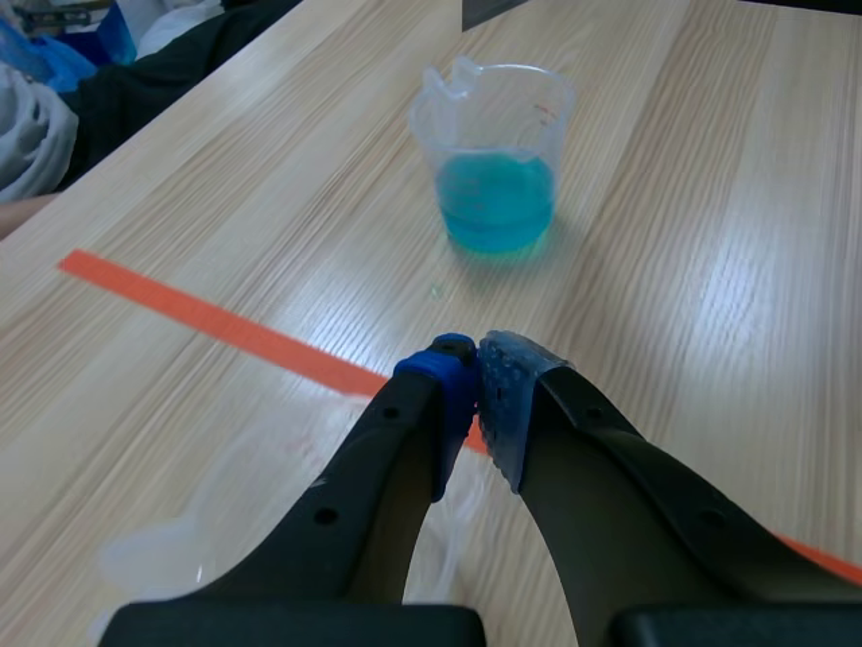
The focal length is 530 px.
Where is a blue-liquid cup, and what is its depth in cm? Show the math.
Location: (489, 128)
Edge pixels: (465, 245), (500, 65)
Apparent span = √((500 − 465)² + (245 − 65)²) = 183 px
True span ≈ 11.2 cm
Distance = focal length × true span / apparent span = 530 × 11.2 / 183 = 32.4 cm
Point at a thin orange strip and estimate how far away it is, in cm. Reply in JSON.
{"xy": [225, 326], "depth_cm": 33.1}
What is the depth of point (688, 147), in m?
0.40
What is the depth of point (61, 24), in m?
1.67
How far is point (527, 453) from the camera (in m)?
0.11
